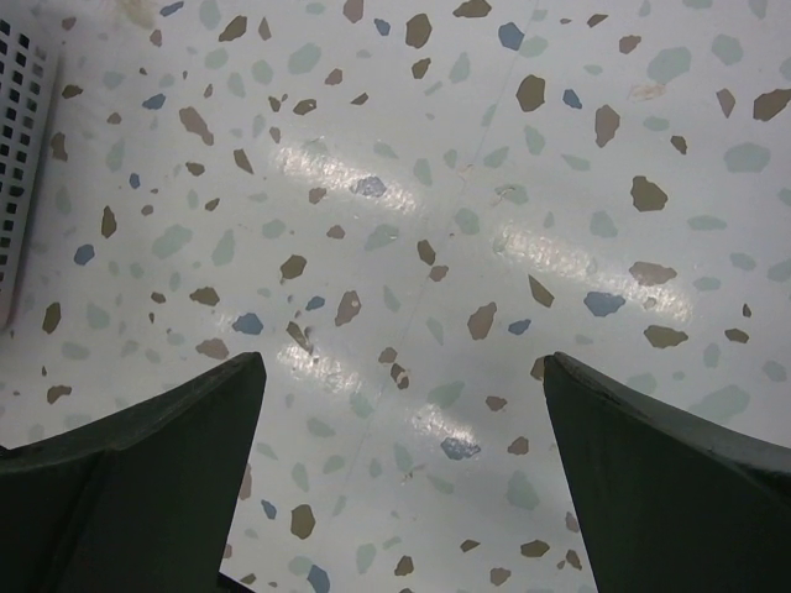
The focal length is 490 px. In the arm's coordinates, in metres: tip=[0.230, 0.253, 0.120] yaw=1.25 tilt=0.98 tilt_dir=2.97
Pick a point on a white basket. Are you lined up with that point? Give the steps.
White basket: pixel (29, 61)
Where the gripper would land if lowered straight down: (447, 356)
Error right in the picture ≈ -0.237 m
Error up in the picture ≈ 0.169 m
Picture right, in the arm's axes = (cos(yaw), sin(yaw)) = (cos(1.25), sin(1.25)) = (0.315, 0.949)
Picture up, in the arm's axes = (-sin(yaw), cos(yaw)) = (-0.949, 0.315)
Move = error right × picture right + error up × picture up = -0.237 × (0.315, 0.949) + 0.169 × (-0.949, 0.315) = (-0.235, -0.172) m
Goal = tip + move = (0.230, 0.253) + (-0.235, -0.172) = (-0.005, 0.081) m
Distance to move = √((-0.235)² + (-0.172)²) = 0.291 m
Lined up (within 0.02 m)? 0.291 ≥ 0.02, so no
